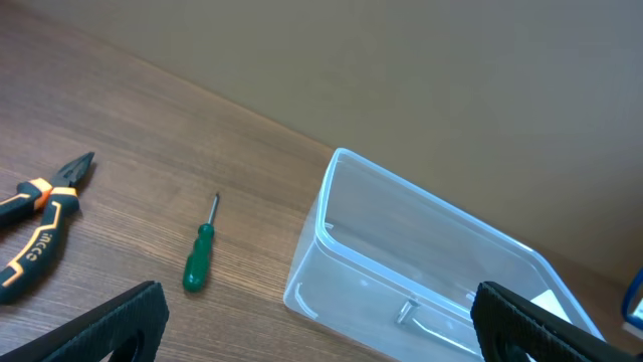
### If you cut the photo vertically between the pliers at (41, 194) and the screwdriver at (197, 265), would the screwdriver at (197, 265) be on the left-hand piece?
No

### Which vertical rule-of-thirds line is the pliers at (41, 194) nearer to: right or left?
Left

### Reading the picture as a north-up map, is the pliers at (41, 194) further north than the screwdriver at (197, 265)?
Yes

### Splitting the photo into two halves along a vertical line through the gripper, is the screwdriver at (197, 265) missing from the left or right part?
Right

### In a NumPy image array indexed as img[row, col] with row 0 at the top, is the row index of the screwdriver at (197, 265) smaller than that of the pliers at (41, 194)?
No

